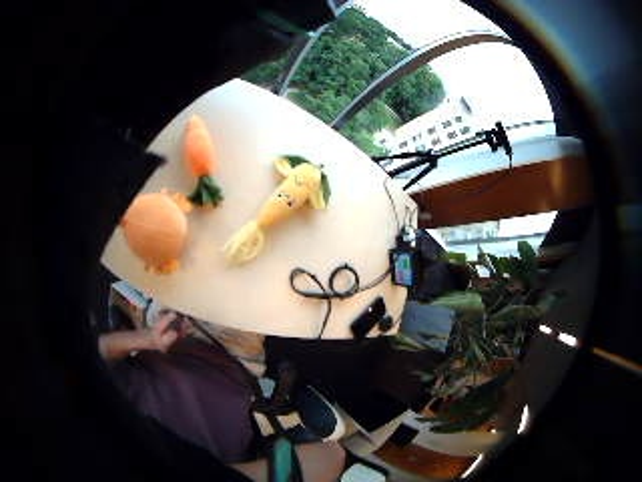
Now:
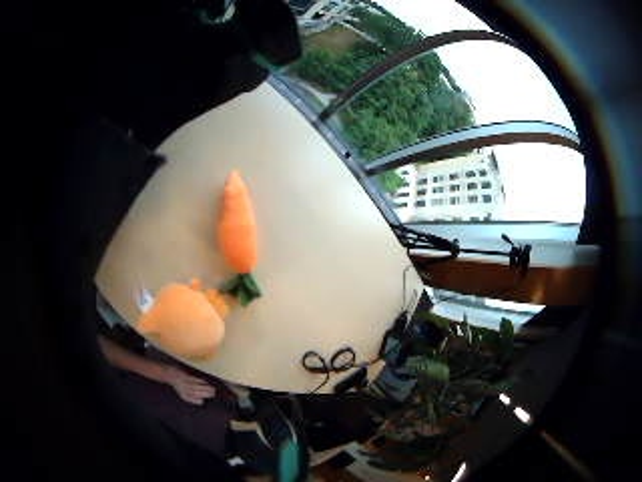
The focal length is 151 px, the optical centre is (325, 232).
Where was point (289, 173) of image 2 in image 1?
[244, 112]
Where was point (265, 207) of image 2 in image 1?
[228, 136]
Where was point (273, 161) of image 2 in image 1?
[230, 108]
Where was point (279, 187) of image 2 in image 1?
[237, 122]
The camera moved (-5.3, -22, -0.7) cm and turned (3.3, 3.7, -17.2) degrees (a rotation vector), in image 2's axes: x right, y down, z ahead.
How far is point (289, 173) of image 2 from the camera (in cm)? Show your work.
Match in image 1: (244, 112)
Lens distortion: too large to triangulate
Estimated depth ≈ 31.0 cm
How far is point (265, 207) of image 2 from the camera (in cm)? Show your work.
Match in image 1: (228, 136)
Lens distortion: too large to triangulate
Estimated depth ≈ 28.2 cm
